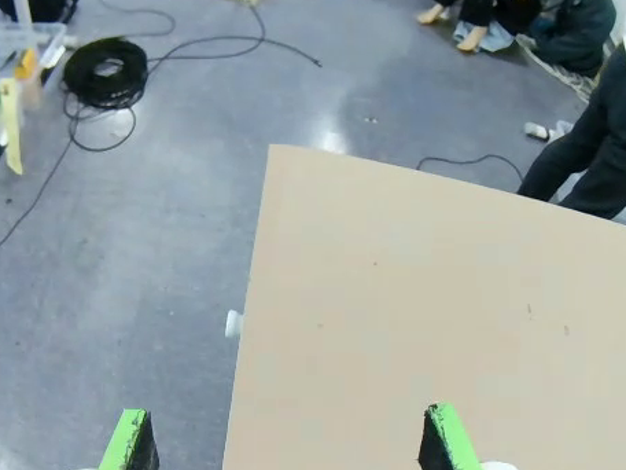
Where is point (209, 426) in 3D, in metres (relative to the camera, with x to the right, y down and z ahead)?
(-0.282, 0.519, 1.268)

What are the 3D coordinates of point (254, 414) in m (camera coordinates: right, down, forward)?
(-0.051, 0.158, 0.419)

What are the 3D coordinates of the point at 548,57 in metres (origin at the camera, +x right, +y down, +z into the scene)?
(1.241, -0.956, 2.328)

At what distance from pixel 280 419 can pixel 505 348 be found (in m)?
0.255

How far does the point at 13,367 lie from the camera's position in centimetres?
123.4

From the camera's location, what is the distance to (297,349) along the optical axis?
1.508ft

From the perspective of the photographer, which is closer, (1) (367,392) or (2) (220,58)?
(1) (367,392)

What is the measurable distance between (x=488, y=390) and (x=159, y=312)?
1.132m

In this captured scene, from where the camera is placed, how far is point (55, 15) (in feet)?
5.853

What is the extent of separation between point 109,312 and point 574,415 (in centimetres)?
127.2

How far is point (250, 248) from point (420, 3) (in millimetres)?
1770

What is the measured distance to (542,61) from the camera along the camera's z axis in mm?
2424

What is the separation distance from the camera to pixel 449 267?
1.782 ft

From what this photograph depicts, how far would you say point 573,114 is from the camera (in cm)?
227.2

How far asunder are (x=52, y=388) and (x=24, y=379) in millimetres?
97

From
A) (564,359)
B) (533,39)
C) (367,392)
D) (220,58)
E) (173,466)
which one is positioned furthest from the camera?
(533,39)

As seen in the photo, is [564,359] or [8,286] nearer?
[564,359]

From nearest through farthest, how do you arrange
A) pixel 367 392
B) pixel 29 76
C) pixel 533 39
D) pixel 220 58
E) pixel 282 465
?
pixel 282 465 < pixel 367 392 < pixel 29 76 < pixel 220 58 < pixel 533 39

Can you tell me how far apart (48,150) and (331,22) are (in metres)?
1.392

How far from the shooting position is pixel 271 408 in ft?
1.393

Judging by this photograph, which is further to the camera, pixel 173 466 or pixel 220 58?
pixel 220 58

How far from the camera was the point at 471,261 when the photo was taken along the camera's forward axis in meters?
0.553

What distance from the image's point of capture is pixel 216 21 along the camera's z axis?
2107 millimetres
